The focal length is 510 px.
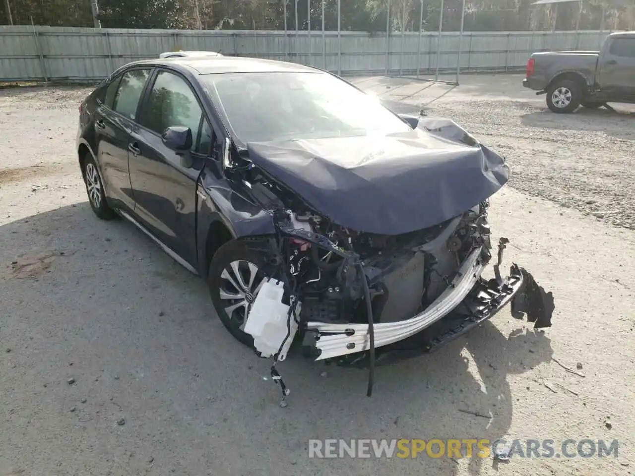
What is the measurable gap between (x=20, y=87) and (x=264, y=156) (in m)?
21.1

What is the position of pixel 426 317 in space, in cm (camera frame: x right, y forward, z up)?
(62, 291, -45)

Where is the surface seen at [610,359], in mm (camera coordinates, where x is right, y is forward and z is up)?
(1908, 3344, -793)

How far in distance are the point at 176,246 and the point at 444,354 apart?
7.14ft

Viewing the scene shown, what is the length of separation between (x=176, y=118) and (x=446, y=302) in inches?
98.7

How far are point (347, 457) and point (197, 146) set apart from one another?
2.32 m

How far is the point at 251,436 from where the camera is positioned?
8.99 feet

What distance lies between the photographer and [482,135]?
10.5 m

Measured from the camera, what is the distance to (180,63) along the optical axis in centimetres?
432

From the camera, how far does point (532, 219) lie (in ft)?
19.0

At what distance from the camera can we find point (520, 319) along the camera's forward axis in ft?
11.9

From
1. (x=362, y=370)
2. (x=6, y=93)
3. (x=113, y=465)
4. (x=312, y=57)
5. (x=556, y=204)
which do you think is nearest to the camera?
(x=113, y=465)

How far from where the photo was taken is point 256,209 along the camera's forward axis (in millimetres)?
3047

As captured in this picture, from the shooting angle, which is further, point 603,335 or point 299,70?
point 299,70

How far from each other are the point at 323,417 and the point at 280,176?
55.2 inches

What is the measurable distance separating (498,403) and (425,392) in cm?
41

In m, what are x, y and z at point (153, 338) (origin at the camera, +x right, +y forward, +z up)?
(-1.16, 3.62, -0.71)

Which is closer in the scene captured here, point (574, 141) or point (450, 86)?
point (574, 141)

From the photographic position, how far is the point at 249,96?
3984 millimetres

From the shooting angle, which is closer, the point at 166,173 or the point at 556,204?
the point at 166,173

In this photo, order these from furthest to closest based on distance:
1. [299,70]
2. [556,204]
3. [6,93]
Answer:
1. [6,93]
2. [556,204]
3. [299,70]

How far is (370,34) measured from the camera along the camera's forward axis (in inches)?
1077

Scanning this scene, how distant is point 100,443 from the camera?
2.69 metres
